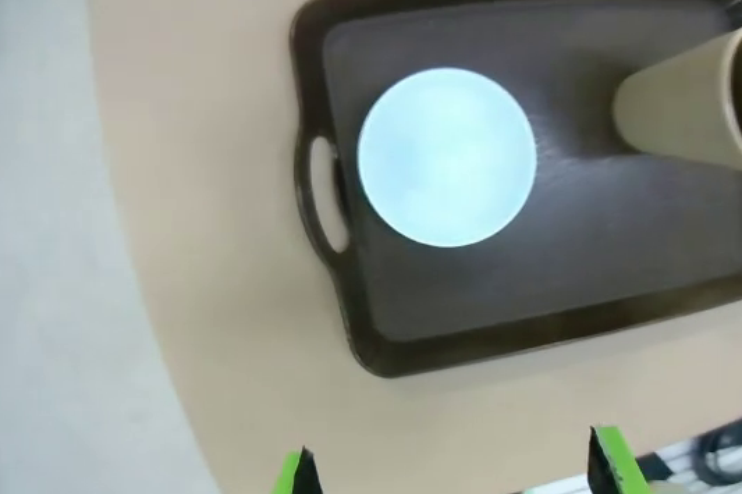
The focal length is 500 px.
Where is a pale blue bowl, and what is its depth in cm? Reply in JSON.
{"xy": [446, 142], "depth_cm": 33.3}
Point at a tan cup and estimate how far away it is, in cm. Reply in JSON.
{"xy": [699, 91], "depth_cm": 23.7}
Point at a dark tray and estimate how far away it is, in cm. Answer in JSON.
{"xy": [625, 240], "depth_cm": 39.7}
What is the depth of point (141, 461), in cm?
106.9
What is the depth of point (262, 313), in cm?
38.4
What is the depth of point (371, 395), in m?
0.409
